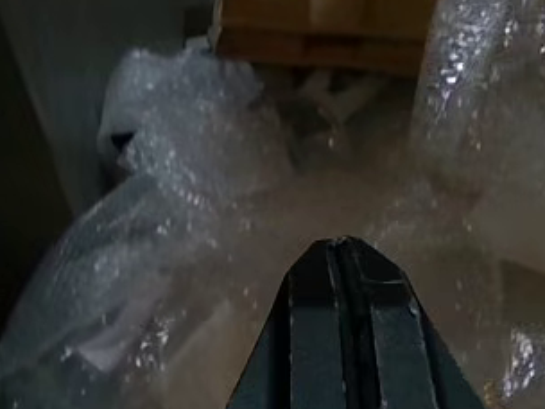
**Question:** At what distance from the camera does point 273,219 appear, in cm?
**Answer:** approx. 50.0 centimeters

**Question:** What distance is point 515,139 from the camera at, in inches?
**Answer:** approx. 16.9 inches

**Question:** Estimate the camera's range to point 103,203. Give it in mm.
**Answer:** approx. 577 millimeters

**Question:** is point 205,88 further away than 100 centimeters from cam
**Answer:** no

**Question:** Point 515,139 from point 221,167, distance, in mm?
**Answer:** approx. 203 millimeters

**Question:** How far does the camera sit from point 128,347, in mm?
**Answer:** approx. 496 millimeters

